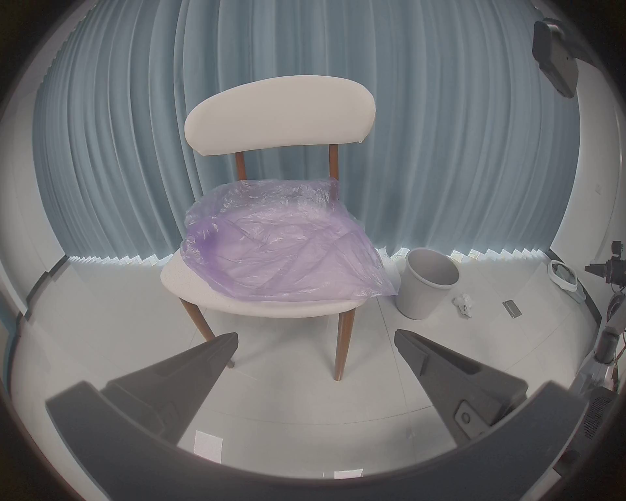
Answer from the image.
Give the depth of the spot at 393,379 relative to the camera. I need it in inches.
17.6 in
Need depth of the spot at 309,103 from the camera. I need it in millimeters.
310 mm
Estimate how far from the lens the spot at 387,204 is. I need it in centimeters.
79.6 cm
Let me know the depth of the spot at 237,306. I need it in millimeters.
222 mm
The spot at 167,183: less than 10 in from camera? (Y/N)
N
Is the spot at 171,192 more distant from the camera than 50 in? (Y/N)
N
